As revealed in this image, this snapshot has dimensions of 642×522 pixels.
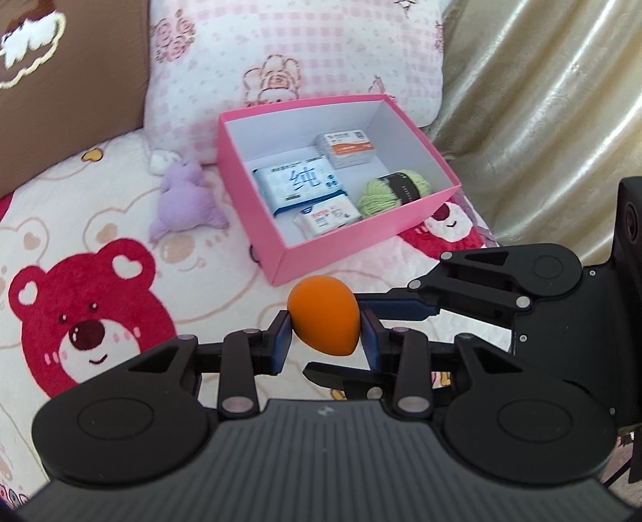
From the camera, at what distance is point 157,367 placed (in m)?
0.077

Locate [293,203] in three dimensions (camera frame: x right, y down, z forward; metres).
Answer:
(-0.042, -0.061, 0.409)

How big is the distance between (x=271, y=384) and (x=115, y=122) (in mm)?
445

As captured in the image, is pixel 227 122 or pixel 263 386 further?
pixel 227 122

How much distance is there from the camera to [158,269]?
33.6 cm

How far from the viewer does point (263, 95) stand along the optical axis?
1.307 ft

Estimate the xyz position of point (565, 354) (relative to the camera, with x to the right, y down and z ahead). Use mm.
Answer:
(101, 45, 89)

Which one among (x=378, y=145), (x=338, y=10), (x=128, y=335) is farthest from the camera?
(x=378, y=145)

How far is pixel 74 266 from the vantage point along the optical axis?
29.2 cm

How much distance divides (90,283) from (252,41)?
1.305 feet

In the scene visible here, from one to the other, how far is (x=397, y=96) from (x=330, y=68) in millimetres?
160

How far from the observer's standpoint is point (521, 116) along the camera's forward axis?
1.940 ft

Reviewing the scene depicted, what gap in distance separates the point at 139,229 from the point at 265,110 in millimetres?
232

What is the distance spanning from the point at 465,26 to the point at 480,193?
493 mm

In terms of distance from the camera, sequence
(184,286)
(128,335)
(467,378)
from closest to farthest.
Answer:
1. (467,378)
2. (128,335)
3. (184,286)

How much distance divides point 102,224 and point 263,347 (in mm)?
363

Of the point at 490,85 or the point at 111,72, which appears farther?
the point at 490,85

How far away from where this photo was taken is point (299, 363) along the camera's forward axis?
0.332m

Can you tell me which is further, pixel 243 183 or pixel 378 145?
pixel 378 145

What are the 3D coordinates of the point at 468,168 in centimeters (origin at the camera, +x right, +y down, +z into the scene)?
(41.9, -23.1, 78.2)

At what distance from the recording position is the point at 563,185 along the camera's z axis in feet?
1.737

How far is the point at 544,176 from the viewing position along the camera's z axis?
0.574m

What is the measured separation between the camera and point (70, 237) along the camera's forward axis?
0.303m
